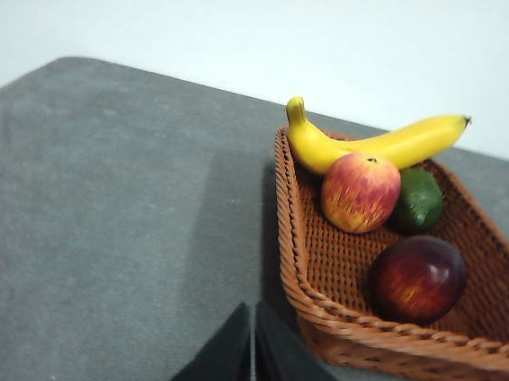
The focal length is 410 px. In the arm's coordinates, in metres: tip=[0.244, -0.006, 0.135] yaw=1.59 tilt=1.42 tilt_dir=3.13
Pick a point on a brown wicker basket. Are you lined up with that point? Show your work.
Brown wicker basket: pixel (477, 349)
Going straight down, the gripper lands: below the picture
Error right in the picture ~ 0.136 m
Error up in the picture ~ 0.065 m
Picture right, in the arm's axes = (cos(yaw), sin(yaw)) = (cos(1.59), sin(1.59)) = (-0.019, 1.000)
Picture up, in the arm's axes = (-sin(yaw), cos(yaw)) = (-1.000, -0.019)
Move = error right * picture right + error up * picture up = 0.136 * (-0.019, 1.000) + 0.065 * (-1.000, -0.019) = (-0.068, 0.135) m
Goal = tip + move = (0.244, -0.006) + (-0.068, 0.135) = (0.176, 0.129) m
Length of the move = sqrt((-0.068)**2 + 0.135**2) = 0.151 m
Lined up (within 0.02 m)? 0.151 >= 0.02, so no
